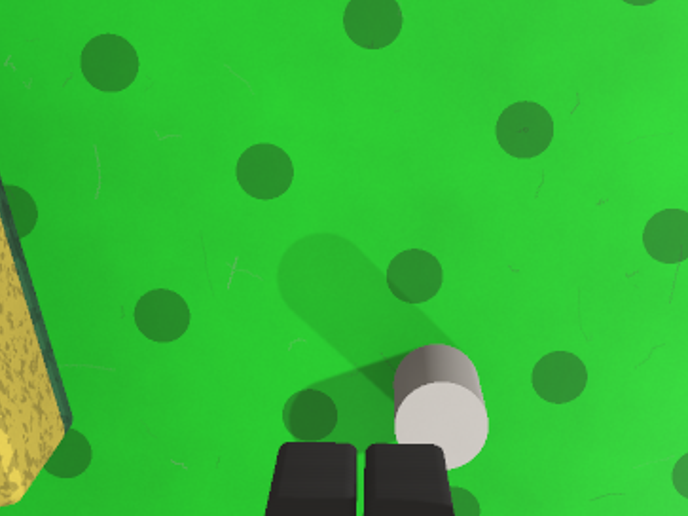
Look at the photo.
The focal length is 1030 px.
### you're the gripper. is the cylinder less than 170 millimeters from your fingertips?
Yes

